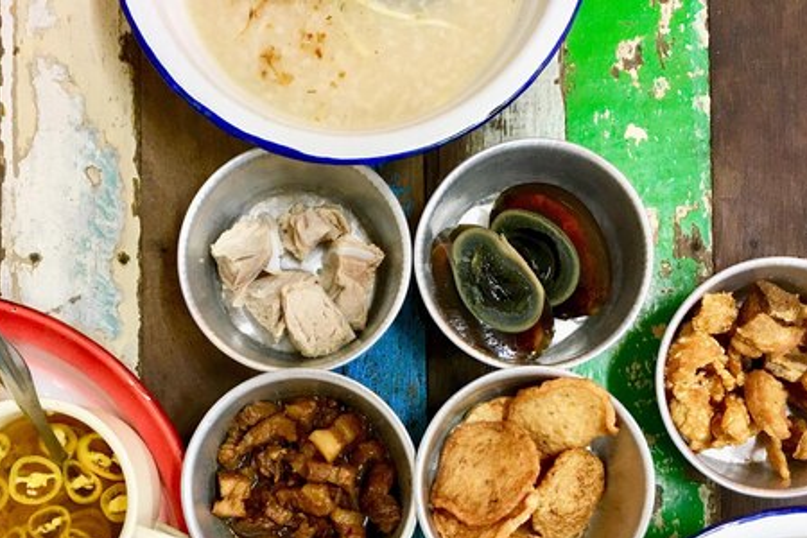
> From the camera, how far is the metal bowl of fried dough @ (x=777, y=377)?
69.5 cm
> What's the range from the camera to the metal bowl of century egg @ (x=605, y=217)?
70.5 cm
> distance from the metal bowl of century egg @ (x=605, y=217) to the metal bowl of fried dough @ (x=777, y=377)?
10.4 cm
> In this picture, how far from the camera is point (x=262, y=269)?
69.3 cm
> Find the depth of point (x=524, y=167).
69.7 cm
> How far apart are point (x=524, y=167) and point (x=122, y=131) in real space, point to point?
18.1 cm
